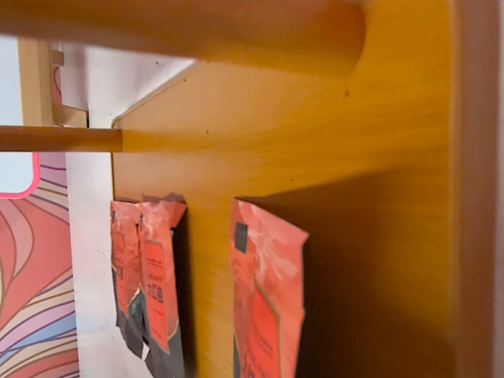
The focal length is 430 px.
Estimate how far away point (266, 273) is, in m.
0.109
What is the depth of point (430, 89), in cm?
7.6
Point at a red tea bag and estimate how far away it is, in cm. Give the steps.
Position in the image: (127, 268)
Edge pixels: (124, 201), (133, 352)
Size in pixels = sqrt((133 - 124)^2 + (352 - 201)^2) = 151 px
Real size: about 9.1 cm
Distance from the camera = focal length * real size / size in pixels = 430 * 9.1 / 151 = 25.9 cm
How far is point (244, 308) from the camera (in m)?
0.121
